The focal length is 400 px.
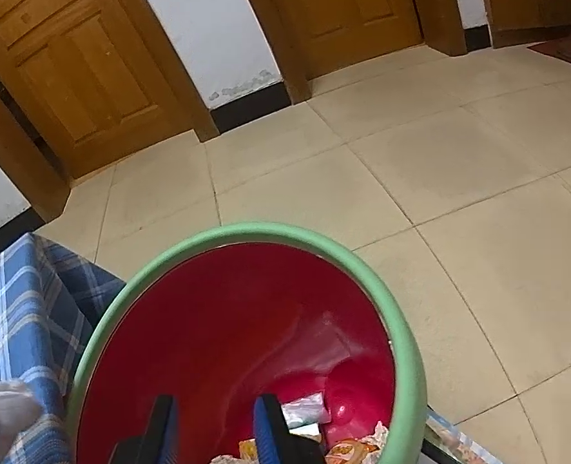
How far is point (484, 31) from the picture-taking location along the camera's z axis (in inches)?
67.68

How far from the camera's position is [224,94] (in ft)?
5.46

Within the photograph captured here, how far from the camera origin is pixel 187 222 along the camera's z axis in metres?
1.32

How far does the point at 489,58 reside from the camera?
5.470 ft

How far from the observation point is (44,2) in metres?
1.38

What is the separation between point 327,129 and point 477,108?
601 mm

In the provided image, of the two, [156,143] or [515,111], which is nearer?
[515,111]

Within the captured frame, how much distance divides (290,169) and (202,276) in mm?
1096

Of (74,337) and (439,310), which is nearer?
(74,337)

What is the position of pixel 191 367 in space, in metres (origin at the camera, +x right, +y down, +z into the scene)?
(-0.085, 0.123, 0.341)

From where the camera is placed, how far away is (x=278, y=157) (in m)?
1.45

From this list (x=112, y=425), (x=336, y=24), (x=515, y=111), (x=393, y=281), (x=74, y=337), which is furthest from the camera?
(x=336, y=24)

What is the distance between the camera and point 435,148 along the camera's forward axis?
48.27 inches

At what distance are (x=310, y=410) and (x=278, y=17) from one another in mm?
1584

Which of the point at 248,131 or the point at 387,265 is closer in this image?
the point at 387,265

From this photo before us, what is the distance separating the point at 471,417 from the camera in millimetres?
604

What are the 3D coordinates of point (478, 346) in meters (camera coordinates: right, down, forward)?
(0.395, 0.206, 0.704)

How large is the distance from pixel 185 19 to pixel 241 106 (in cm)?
46.4

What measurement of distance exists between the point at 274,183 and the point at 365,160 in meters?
0.31

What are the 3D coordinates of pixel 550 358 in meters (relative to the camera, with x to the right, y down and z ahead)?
(0.539, 0.212, 0.631)

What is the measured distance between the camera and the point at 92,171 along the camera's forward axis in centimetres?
199.2

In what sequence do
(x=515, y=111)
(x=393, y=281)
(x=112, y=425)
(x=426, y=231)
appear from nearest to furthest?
1. (x=112, y=425)
2. (x=393, y=281)
3. (x=426, y=231)
4. (x=515, y=111)

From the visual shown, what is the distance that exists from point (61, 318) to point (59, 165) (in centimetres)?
194.5
